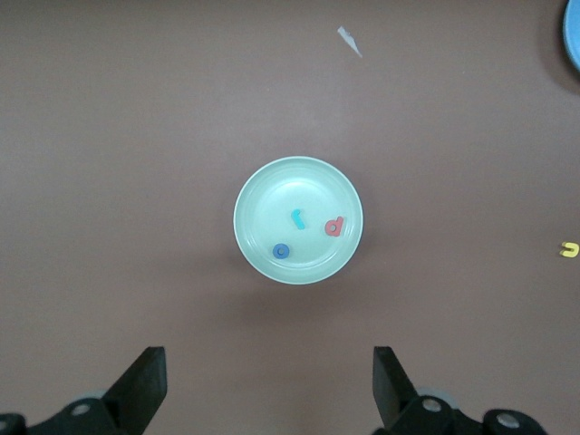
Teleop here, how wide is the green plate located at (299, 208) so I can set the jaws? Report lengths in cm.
roughly 19.6 cm
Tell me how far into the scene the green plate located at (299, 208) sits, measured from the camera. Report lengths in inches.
roughly 21.8 in
